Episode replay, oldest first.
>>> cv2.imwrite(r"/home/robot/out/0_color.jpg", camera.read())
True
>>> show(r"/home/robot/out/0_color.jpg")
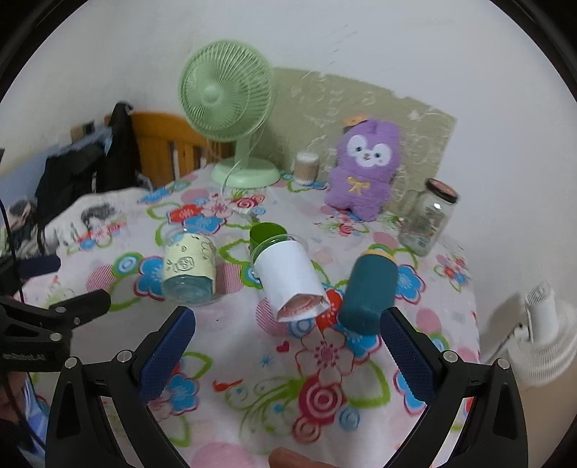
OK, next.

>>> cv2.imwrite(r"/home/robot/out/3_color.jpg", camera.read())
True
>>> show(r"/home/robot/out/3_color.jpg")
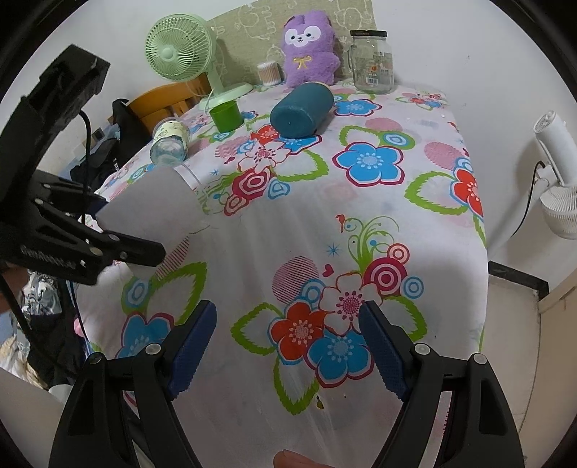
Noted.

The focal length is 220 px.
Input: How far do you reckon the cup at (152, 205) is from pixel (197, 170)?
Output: roughly 17.1 cm
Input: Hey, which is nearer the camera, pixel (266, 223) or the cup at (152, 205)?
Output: The cup at (152, 205) is nearer.
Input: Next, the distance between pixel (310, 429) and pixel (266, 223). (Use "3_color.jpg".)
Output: I'd say 16.4 cm.
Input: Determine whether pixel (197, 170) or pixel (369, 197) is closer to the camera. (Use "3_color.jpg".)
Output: The closer one is pixel (369, 197).
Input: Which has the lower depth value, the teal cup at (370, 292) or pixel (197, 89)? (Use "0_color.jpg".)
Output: That's the teal cup at (370, 292).
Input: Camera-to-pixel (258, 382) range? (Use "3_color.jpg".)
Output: Maybe 12.0 cm.
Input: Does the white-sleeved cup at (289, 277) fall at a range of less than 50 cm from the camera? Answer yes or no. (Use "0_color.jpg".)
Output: Yes
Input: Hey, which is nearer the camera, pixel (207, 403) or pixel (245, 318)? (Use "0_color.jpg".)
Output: pixel (207, 403)
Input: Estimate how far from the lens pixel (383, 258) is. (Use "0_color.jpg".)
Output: Pixel (383, 258) sits about 27.8 cm away.
